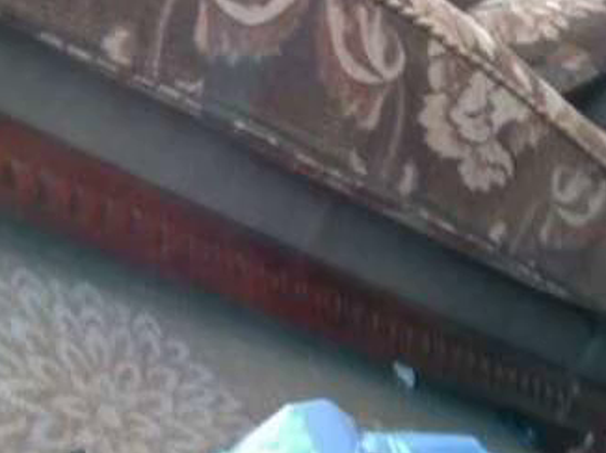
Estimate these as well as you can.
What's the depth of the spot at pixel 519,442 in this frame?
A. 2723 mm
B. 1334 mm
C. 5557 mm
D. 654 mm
B. 1334 mm
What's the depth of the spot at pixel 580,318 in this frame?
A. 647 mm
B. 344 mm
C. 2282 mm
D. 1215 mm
D. 1215 mm
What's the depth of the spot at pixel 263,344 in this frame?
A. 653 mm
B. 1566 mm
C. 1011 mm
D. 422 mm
C. 1011 mm
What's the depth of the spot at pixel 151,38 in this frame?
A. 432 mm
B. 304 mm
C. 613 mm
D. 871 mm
C. 613 mm
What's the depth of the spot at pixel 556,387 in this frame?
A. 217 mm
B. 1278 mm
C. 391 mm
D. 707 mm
B. 1278 mm
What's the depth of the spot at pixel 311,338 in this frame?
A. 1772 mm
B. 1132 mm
B. 1132 mm
